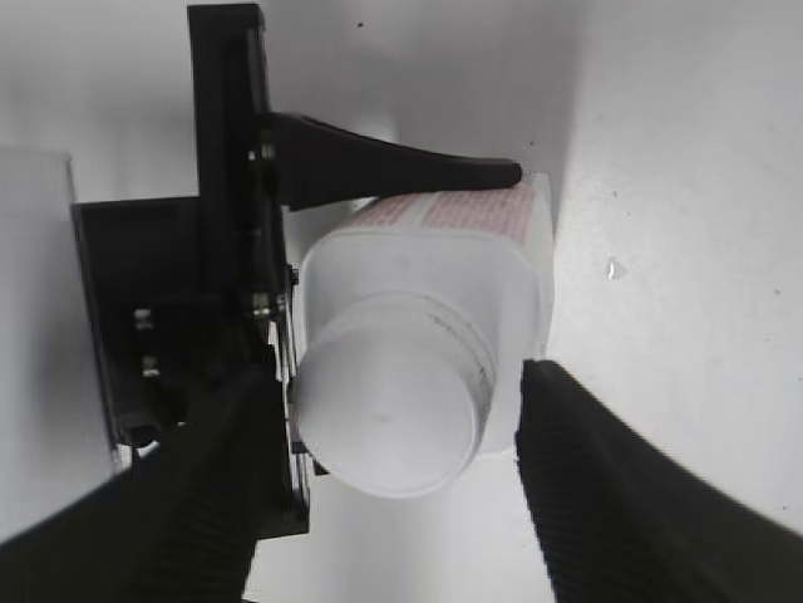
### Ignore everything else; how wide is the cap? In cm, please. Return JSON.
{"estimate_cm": 3.4}

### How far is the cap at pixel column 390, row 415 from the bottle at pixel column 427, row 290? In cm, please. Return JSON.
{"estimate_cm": 2.4}

